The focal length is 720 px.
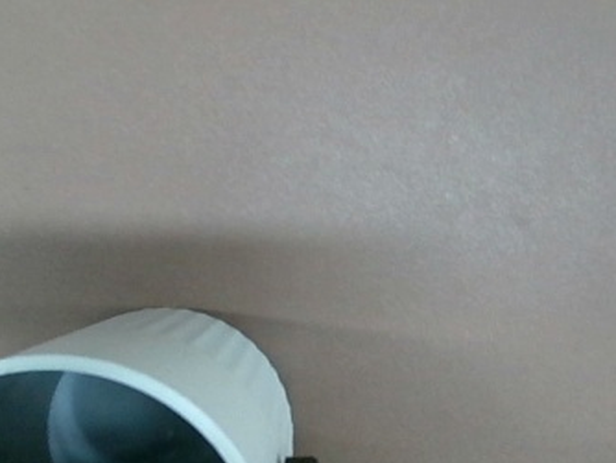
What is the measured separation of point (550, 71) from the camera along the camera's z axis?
0.662 feet

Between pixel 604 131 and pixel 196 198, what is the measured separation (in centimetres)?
11.8

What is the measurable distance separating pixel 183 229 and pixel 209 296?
0.80 inches

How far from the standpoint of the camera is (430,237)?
8.01 inches

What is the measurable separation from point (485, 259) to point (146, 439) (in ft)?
0.363

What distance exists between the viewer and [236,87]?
0.202 m

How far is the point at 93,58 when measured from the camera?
201mm

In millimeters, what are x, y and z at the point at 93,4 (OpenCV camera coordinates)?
(-60, -63, 200)

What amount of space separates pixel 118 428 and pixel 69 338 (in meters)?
0.059

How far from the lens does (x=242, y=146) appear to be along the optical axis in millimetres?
202

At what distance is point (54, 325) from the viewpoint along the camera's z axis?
204 mm

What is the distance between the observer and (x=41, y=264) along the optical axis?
0.667 ft

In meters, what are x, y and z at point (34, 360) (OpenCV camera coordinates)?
(-0.050, 0.023, 0.130)

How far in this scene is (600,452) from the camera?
20.6cm

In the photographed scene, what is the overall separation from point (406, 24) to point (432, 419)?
0.371 ft

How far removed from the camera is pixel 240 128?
0.663ft

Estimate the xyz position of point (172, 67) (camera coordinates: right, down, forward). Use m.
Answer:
(-0.038, -0.046, 0.201)

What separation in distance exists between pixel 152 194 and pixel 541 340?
11.9 centimetres
